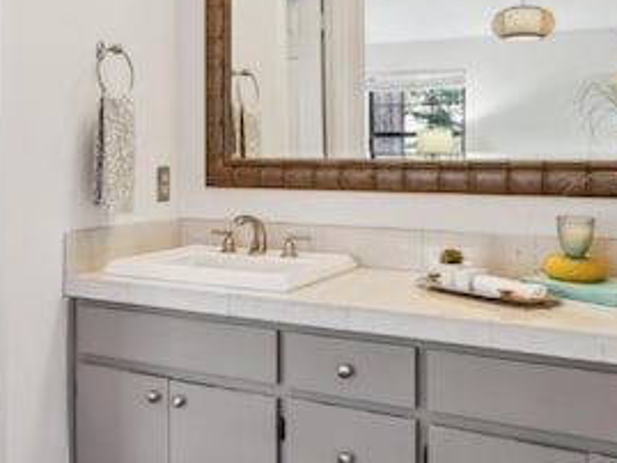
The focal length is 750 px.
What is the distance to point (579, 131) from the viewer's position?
2.14 meters

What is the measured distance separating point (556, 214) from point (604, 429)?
725 millimetres

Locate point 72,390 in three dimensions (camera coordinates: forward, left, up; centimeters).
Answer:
(225, 71, -47)

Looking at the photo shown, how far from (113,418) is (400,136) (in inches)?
47.5

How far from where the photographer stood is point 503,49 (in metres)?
2.20

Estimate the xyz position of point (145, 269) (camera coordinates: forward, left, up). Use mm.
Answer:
(2170, 478, -107)

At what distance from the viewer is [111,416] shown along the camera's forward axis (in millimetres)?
2194

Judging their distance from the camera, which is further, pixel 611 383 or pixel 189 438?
pixel 189 438

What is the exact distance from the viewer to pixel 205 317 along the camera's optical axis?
202 centimetres

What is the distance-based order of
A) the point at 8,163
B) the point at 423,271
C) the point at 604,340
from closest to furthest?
the point at 604,340 → the point at 8,163 → the point at 423,271

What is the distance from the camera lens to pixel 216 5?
256cm

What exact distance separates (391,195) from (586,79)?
2.15ft

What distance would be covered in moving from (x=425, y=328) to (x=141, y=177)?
46.7 inches

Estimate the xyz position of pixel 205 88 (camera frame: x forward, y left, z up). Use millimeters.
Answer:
(2616, 371, 513)

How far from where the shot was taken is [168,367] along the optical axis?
2.09 meters

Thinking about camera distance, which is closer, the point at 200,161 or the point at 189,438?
the point at 189,438

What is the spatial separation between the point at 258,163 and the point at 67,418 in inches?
39.8

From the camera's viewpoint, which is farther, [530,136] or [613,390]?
[530,136]

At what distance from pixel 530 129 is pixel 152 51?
1.27 metres

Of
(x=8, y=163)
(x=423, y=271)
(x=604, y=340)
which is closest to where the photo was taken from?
(x=604, y=340)

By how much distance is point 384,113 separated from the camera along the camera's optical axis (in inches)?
93.6

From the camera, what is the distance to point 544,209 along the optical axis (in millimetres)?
2201

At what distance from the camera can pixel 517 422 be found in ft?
5.61
